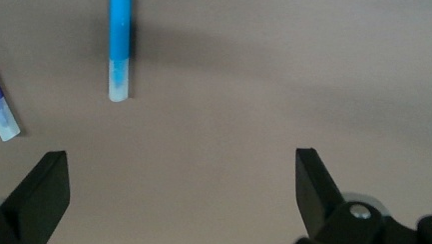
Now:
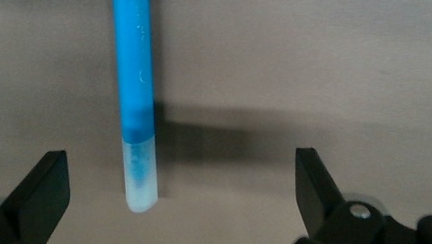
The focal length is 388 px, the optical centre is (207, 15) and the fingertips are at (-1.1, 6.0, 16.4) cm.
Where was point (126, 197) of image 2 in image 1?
[108, 93]
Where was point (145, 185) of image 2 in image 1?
[121, 85]
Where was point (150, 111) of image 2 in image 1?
[128, 38]
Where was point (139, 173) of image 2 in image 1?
[117, 78]
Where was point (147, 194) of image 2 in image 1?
[121, 91]
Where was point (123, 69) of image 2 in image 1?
[114, 15]
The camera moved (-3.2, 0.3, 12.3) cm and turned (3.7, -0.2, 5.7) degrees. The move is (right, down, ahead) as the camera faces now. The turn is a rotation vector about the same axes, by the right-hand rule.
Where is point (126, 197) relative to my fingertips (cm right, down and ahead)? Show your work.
In image 1: (108, 93)
Lens distortion: small
Corrected for the turn = (108, 93) rotated by (-3.7, 0.2, -5.7) degrees = (117, 129)
Parallax in y = 129 − 197 = -68 px
Pixels from centre = 129 − 15 = 114 px
Depth = (focal length × move down − pixels from centre × move ahead) ÷ parallax = (388 × 0.3 − 114 × 12.3) ÷ (-68) = (116.4 − 1402.2) ÷ (-68) = -1285.8 ÷ (-68) = 18.9 cm
Right of the camera = (x − centre x) × depth ÷ focal length = (126 − 207) × 18.9 ÷ 388 = -3.9 cm
Down from the camera = (y − centre y) × depth ÷ focal length = (197 − 15) × 18.9 ÷ 388 = 8.9 cm
From the fingertips = (right, down, depth) − fingertips = (-3.9, 8.9, 18.9) − (-1.1, 6.0, 16.4) = (-2.8, 2.9, 2.5) cm
Is that point where the fingertips would close? no
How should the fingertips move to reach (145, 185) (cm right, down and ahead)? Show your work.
In image 1: (121, 85)
Lens distortion: small
Corrected for the turn = (121, 85) rotated by (-3.7, 0.2, -5.7) degrees = (130, 119)
Parallax in y = 119 − 185 = -66 px
Pixels from centre = 119 − 15 = 104 px
Depth = (focal length × move down − pixels from centre × move ahead) ÷ parallax = (388 × 0.3 − 104 × 12.3) ÷ (-66) = (116.4 − 1279.2) ÷ (-66) = -1162.8 ÷ (-66) = 17.6 cm
Right of the camera = (x − centre x) × depth ÷ focal length = (145 − 207) × 17.6 ÷ 388 = -2.8 cm
Down from the camera = (y − centre y) × depth ÷ focal length = (185 − 15) × 17.6 ÷ 388 = 7.7 cm
From the fingertips = (right, down, depth) − fingertips = (-2.8, 7.7, 17.6) − (-1.1, 6.0, 16.4) = (-1.7, 1.7, 1.2) cm
Is that point where the fingertips would close? no
